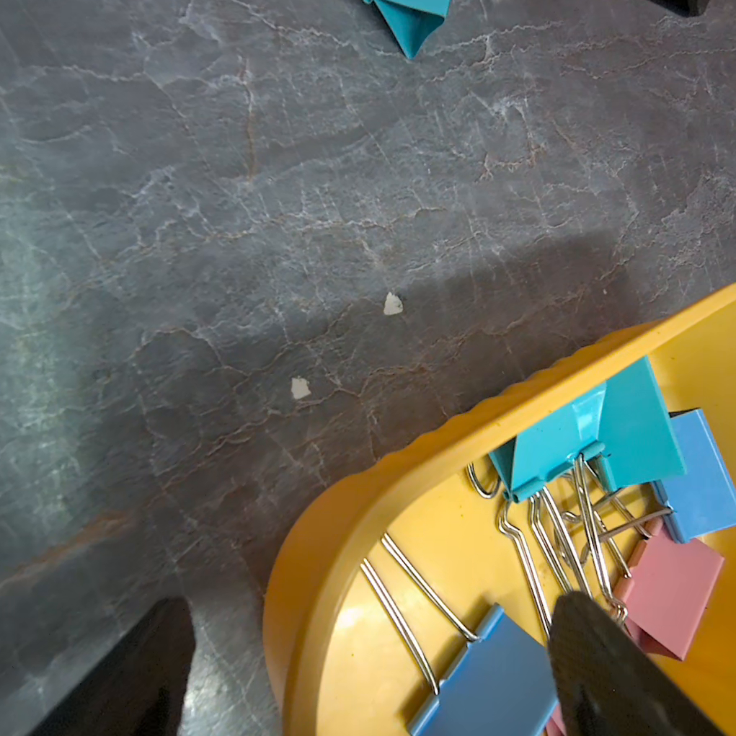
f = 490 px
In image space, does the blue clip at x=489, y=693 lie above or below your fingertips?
below
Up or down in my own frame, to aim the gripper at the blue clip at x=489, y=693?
down
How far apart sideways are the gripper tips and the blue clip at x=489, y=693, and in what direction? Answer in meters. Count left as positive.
-0.040
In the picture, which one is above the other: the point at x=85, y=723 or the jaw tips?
the jaw tips
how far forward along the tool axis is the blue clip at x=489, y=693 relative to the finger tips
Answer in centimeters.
3.5
